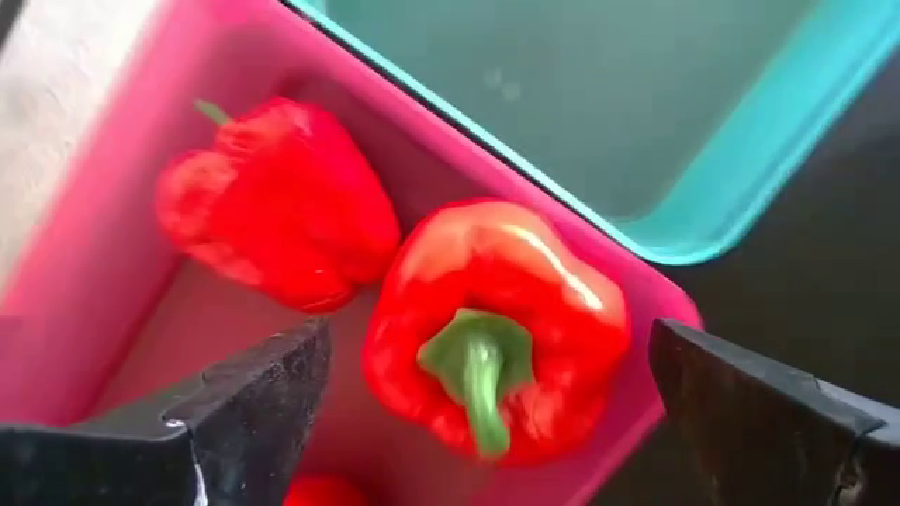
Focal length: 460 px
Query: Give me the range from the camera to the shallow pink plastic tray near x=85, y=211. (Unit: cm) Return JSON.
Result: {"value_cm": 16.3}
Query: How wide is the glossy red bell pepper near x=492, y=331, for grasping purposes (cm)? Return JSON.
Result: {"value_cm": 6.0}
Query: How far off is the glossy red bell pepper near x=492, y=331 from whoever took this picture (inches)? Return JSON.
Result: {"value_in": 4.2}
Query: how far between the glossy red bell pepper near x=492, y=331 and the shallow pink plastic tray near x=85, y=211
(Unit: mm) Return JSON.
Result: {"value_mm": 157}
